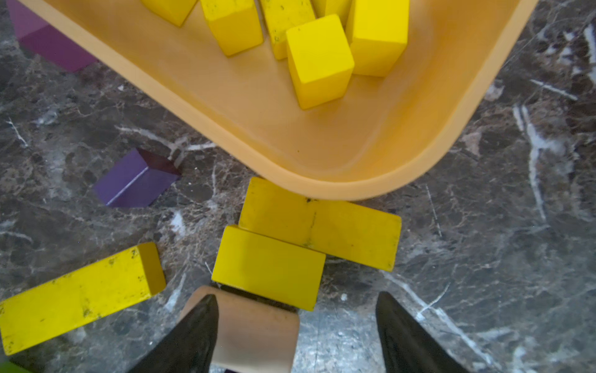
Operator: Cutting the photo along a vertical line between the longer yellow bar and the beige block at (255, 329), which half, left or right, would the longer yellow bar end up in?
Robot: Right
Operator: If the camera were centred on the longer yellow bar and should pan to centre the beige block at (255, 329), which pan direction would be an error, left or right?
Robot: Right
